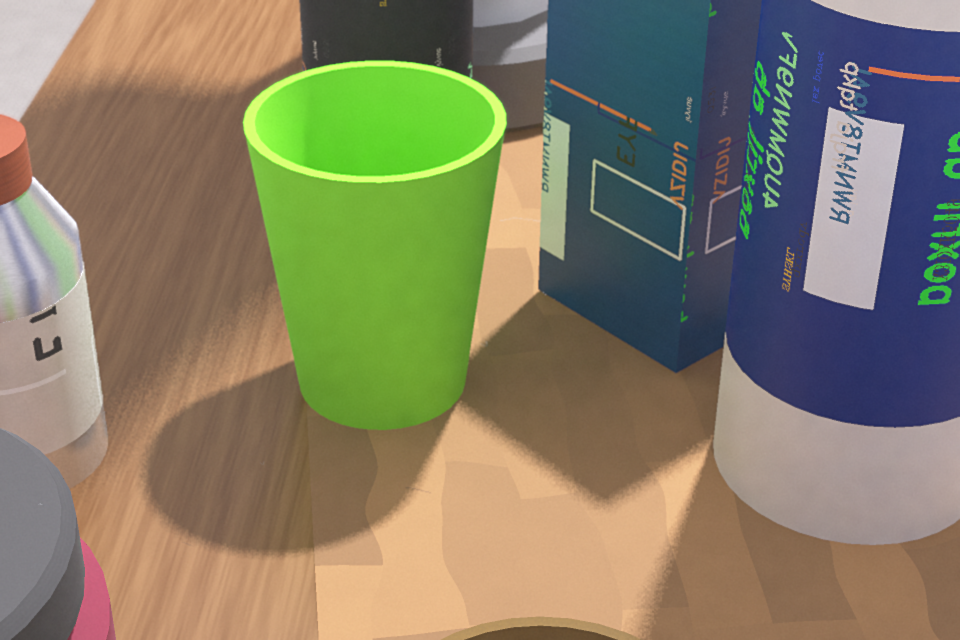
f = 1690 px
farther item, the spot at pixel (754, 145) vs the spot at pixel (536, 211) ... the spot at pixel (536, 211)
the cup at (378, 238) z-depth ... 45.0 cm
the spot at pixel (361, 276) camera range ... 45.9 cm
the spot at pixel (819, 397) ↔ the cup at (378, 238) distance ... 12.3 cm
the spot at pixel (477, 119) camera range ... 48.5 cm
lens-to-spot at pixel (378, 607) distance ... 43.5 cm
